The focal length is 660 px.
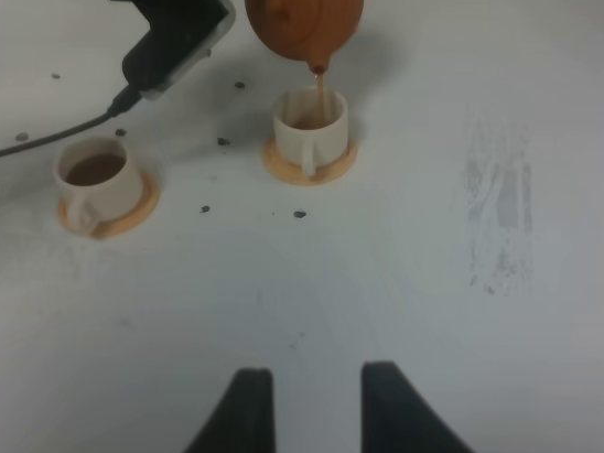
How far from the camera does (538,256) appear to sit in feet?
1.514

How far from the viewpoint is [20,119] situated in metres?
0.545

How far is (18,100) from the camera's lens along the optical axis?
560 mm

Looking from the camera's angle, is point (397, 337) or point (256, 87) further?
point (256, 87)

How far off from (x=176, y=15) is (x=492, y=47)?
34.0cm

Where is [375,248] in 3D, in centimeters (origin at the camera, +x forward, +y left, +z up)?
(46.3, -5.1, -1.5)

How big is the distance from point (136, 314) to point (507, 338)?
0.234 metres

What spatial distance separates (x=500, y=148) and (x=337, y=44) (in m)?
0.161

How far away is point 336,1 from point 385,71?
0.524 feet

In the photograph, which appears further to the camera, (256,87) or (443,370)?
(256,87)

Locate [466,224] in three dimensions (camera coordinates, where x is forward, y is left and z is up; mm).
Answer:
(478, -117, 2)

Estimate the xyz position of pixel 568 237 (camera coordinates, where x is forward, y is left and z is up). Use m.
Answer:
(0.472, -0.186, -0.008)

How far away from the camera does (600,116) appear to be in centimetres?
55.1

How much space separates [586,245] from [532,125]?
12.2cm

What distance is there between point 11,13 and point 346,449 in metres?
0.526

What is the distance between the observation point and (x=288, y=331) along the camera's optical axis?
0.417 m

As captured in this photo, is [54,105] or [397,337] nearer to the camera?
[397,337]

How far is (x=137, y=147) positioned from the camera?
0.527m

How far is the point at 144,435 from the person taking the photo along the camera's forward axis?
1.206ft

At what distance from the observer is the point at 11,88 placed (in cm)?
56.9

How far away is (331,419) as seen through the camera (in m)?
0.381
